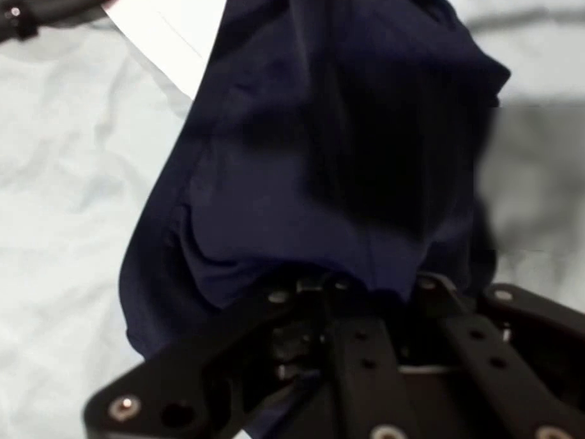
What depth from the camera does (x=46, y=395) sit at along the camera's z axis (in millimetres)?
456

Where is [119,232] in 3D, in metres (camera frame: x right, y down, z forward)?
(-0.159, 0.012, 0.423)

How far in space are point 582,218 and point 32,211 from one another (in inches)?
18.61

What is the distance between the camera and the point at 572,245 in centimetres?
37.7

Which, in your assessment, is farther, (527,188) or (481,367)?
(527,188)

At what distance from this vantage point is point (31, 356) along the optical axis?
1.484 ft

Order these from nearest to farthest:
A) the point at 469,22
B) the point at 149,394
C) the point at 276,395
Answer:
the point at 149,394
the point at 276,395
the point at 469,22

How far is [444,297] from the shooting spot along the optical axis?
125 millimetres

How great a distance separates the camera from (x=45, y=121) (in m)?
0.421

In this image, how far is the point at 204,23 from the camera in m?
0.378

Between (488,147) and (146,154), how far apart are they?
0.937 ft

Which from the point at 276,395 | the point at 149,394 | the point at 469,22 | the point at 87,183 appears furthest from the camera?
the point at 87,183

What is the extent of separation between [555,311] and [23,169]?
1.467ft

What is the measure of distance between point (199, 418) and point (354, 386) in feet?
0.095

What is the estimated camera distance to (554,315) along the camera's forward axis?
11.5 centimetres

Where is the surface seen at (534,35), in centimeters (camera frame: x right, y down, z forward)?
(18.1, -13.8, 35.9)

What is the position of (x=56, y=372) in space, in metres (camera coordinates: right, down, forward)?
(-0.232, 0.151, 0.451)

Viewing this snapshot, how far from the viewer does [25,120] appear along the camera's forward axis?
0.423 metres

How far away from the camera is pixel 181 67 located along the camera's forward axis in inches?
14.72

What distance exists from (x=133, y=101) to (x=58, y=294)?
197mm

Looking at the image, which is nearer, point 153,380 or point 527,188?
point 153,380

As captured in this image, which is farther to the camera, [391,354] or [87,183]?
[87,183]

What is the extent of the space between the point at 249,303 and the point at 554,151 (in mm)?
336
